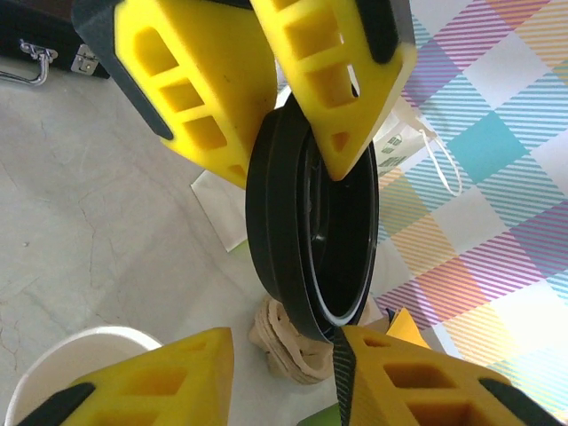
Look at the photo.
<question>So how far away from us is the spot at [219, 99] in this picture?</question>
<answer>The camera is 3.4 inches from the spot at [219, 99].</answer>
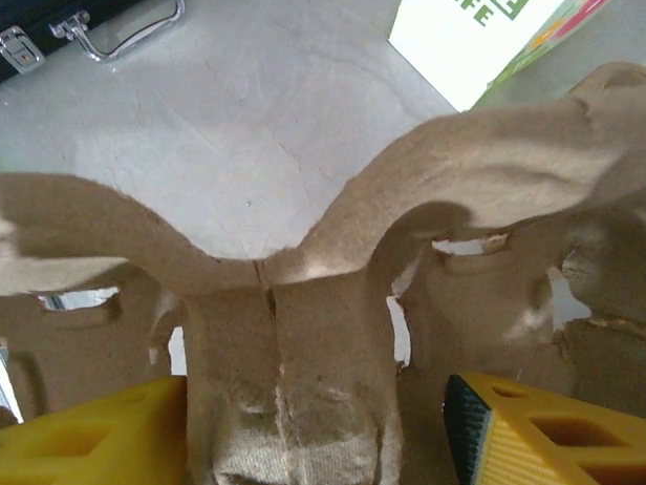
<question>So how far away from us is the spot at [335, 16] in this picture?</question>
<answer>The camera is 16.2 inches from the spot at [335, 16].</answer>
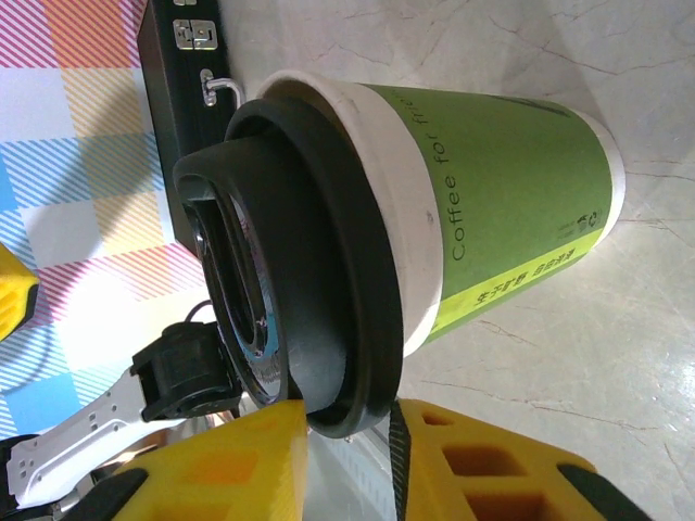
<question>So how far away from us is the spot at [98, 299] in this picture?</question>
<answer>The camera is 25.7 inches from the spot at [98, 299].</answer>
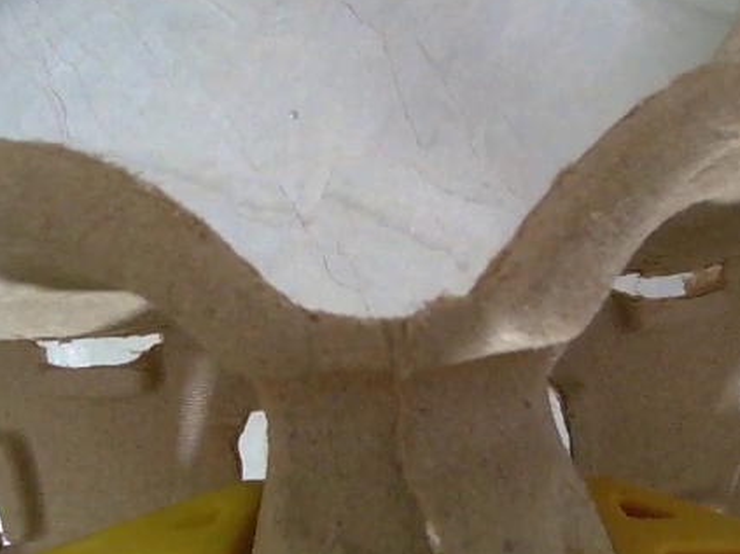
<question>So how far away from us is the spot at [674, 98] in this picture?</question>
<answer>The camera is 2.5 inches from the spot at [674, 98].</answer>
